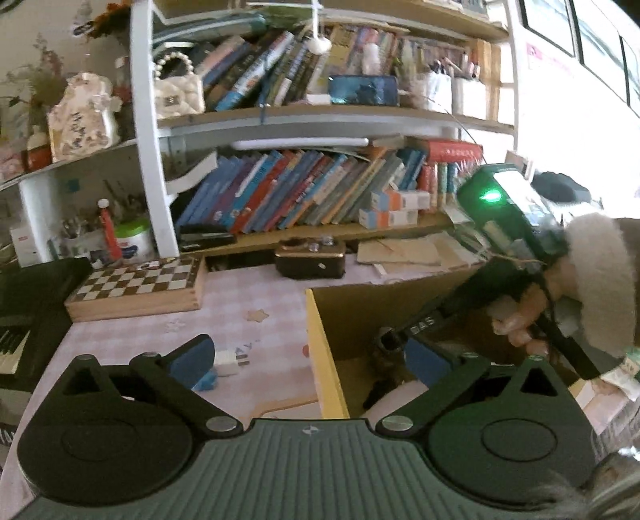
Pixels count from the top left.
i need the depth for the wooden chessboard case
It may not be in the frame, in which case answer 'N/A'.

Approximately 48.2 centimeters

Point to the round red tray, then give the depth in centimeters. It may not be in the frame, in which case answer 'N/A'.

N/A

Estimate depth: pixel (293, 337).

Approximately 42.7 centimeters

